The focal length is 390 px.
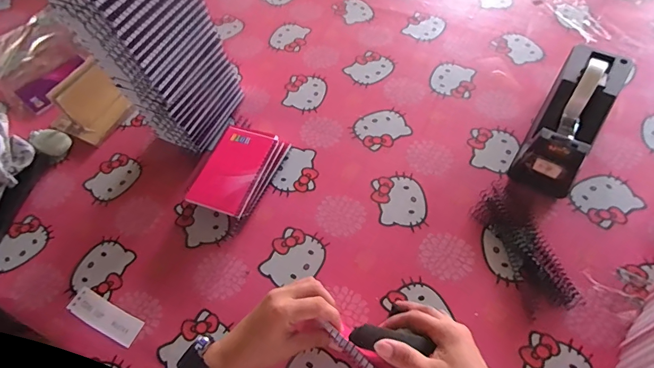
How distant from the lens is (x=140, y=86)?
0.464 m

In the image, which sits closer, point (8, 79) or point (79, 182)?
point (79, 182)

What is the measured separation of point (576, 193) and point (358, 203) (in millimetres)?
296

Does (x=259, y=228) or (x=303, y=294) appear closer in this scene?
(x=303, y=294)

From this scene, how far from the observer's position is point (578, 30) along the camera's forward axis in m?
0.702

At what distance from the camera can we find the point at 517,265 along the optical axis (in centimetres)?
47.8

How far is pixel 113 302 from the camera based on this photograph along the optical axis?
49.4 cm

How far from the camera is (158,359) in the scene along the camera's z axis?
0.455 m

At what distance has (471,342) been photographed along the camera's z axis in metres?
0.361

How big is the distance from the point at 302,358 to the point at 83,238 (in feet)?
1.148

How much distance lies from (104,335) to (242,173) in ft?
0.856

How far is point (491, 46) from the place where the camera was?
69.8 cm

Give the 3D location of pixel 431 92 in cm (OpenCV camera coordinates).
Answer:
(17.4, -15.2, 64.5)

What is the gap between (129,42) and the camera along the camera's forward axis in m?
0.427

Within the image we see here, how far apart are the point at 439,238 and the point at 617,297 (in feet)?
0.678

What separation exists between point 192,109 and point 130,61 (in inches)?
5.29

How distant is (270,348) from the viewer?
37.3 cm

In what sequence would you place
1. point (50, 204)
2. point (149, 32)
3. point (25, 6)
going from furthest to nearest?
point (25, 6), point (50, 204), point (149, 32)

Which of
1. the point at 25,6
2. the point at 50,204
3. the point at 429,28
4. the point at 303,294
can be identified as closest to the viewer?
the point at 303,294

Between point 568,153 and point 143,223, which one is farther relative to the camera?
point 143,223

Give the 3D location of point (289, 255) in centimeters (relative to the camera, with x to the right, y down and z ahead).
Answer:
(-5.0, 9.4, 51.1)

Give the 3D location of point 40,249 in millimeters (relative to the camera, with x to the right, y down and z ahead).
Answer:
(-401, 92, 543)

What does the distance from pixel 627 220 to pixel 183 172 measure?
0.615 metres
